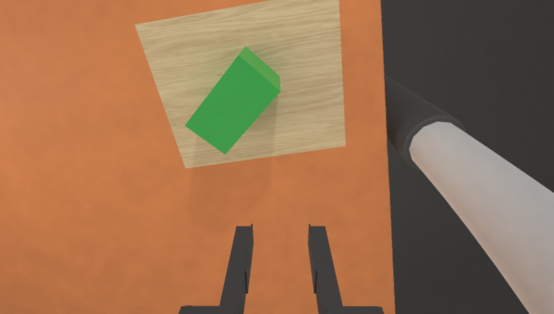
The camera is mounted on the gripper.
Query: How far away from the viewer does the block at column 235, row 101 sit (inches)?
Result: ~12.6 inches.
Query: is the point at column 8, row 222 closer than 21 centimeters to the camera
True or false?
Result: False.
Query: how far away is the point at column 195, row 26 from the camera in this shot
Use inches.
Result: ~14.0 inches.
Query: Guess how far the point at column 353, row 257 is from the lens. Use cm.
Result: ~54.5 centimeters.
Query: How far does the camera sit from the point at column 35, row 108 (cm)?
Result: ~40.5 centimeters.
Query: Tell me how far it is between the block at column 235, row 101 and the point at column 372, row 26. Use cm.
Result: ~20.0 centimeters.
